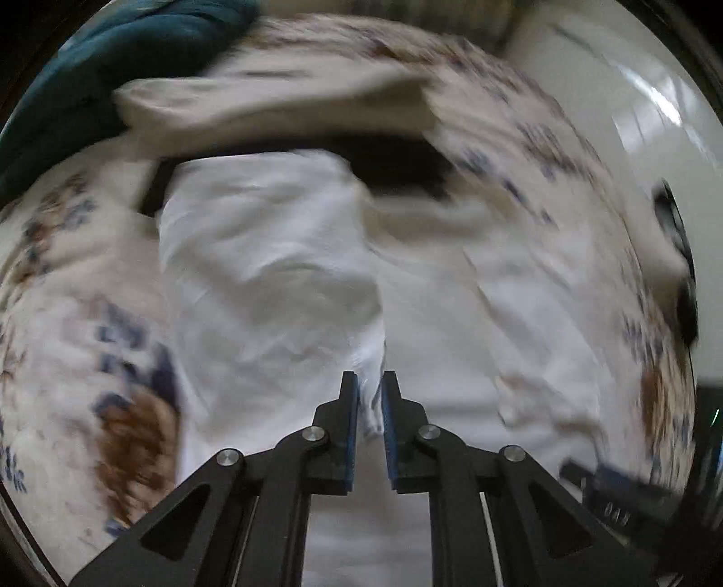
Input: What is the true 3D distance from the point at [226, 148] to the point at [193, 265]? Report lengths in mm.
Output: 120mm.
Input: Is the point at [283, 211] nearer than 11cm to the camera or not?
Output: Nope.
